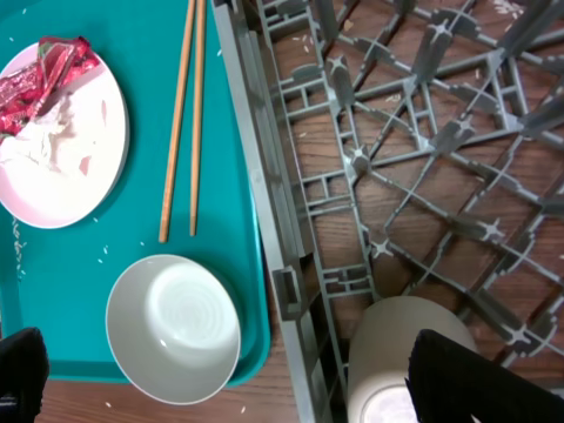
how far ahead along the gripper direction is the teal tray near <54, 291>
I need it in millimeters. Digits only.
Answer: 257
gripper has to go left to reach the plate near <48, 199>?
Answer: yep
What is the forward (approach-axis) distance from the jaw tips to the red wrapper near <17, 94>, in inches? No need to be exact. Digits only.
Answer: 12
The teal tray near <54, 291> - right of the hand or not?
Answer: nope
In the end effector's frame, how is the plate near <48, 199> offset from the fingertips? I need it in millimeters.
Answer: left: 187; down: 82; forward: 290
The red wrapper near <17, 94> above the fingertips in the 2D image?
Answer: yep
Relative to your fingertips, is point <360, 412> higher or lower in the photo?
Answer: lower
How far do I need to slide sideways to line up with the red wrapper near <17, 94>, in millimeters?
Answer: left: 206
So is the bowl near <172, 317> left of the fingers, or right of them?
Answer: left
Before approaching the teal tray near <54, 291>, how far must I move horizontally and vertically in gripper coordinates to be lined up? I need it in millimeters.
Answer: left: 184; down: 175
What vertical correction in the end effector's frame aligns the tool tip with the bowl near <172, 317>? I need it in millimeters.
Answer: down: 161
